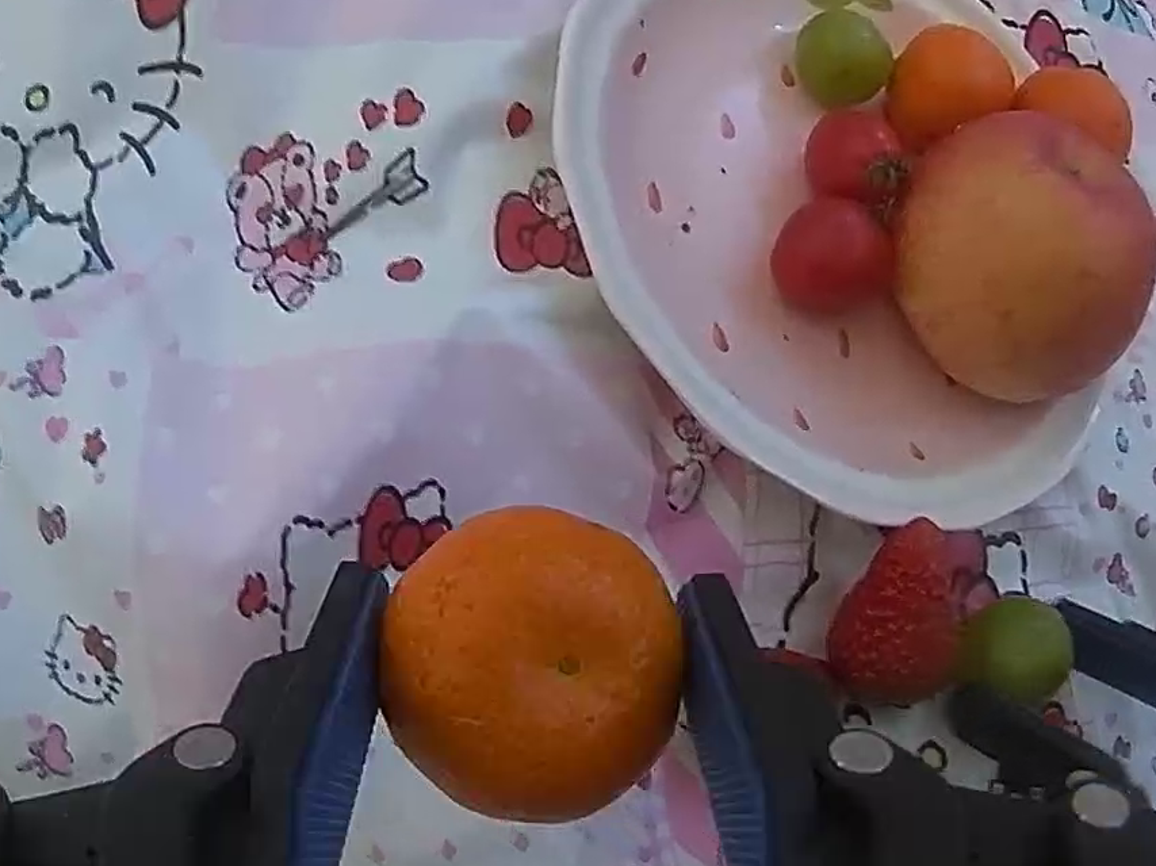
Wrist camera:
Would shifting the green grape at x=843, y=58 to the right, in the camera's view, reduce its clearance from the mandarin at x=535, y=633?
No.

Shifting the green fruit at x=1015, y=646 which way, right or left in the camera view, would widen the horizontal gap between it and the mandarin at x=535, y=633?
Right.

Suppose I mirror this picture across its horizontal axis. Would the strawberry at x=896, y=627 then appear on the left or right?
Right.

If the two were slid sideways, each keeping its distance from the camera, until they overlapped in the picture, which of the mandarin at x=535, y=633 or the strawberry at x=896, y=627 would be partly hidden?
The strawberry.

